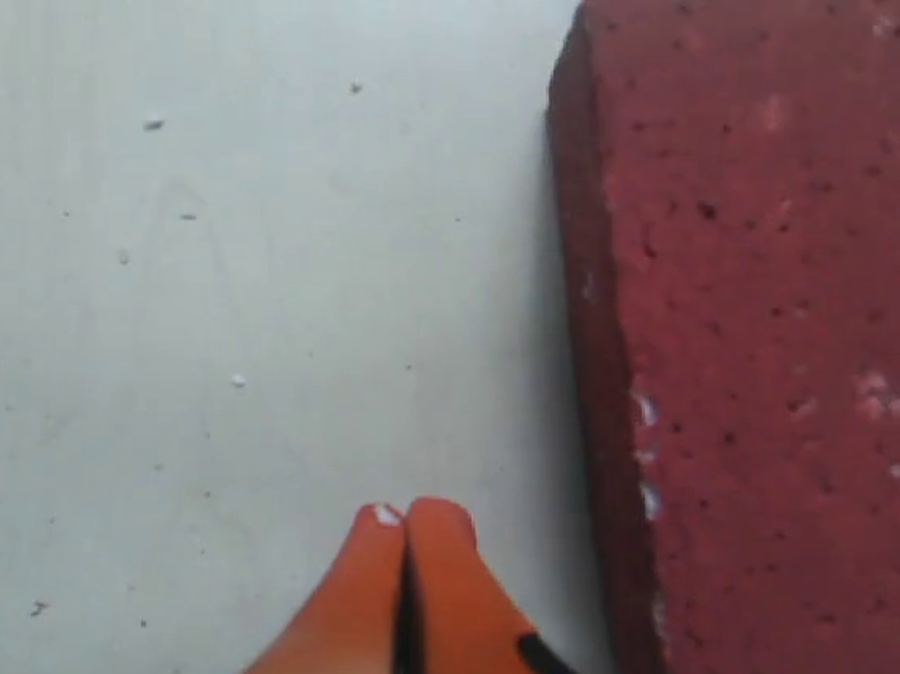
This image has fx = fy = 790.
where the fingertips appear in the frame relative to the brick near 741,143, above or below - below
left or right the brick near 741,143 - right
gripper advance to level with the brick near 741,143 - 0.5 in
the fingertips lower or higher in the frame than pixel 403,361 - lower
